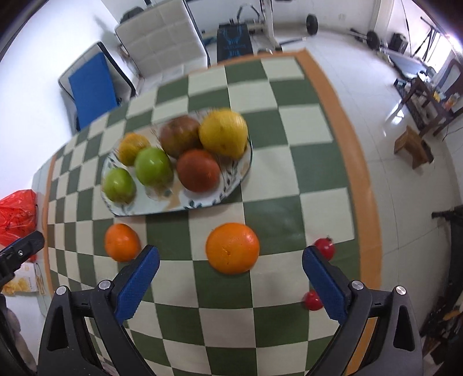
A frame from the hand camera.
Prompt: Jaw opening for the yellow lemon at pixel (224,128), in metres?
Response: 0.06 m.

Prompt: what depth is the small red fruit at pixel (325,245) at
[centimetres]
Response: 19 cm.

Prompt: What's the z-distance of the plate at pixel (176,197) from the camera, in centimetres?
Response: 25 cm.

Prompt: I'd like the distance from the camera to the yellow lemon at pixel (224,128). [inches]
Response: 8 in.

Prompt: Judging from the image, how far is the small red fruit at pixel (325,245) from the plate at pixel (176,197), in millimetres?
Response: 212 mm.

